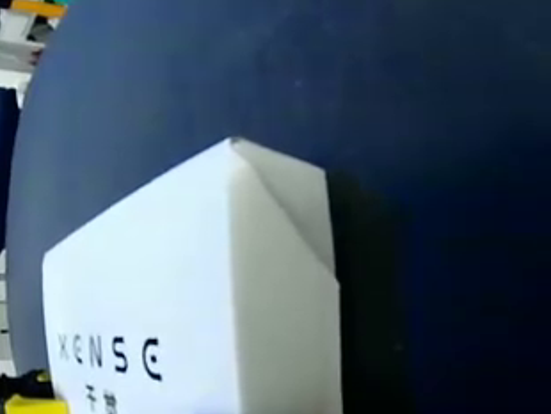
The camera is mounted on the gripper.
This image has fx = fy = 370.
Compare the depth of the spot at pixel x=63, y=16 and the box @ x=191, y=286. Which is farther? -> The spot at pixel x=63, y=16.
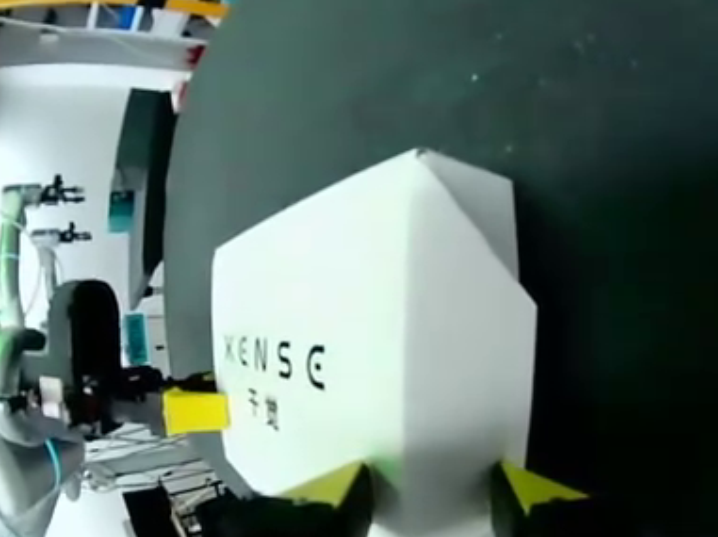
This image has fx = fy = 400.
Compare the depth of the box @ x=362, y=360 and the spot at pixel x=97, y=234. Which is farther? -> The spot at pixel x=97, y=234.
